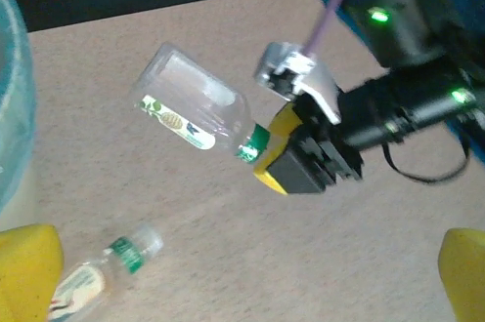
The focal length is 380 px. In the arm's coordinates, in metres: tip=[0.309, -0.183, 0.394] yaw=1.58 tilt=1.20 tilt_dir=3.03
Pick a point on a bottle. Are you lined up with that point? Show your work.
Bottle: at (197, 105)
Spot straight below the gripper: below the picture
Gap right in the picture: about 0.005 m
Gap up in the picture: about 0.184 m
Picture right, in the arm's axes = (cos(yaw), sin(yaw)) = (cos(1.58), sin(1.58)) = (-0.009, 1.000)
Picture up, in the arm's axes = (-sin(yaw), cos(yaw)) = (-1.000, -0.009)
Move = gap right * picture right + gap up * picture up = 0.005 * (-0.009, 1.000) + 0.184 * (-1.000, -0.009) = (-0.184, 0.003) m
Goal = tip + move = (0.309, -0.183) + (-0.184, 0.003) = (0.125, -0.180) m
Distance to move = sqrt((-0.184)^2 + 0.003^2) = 0.184 m
Lined up (within 0.02 m)? 0.184 >= 0.02, so no
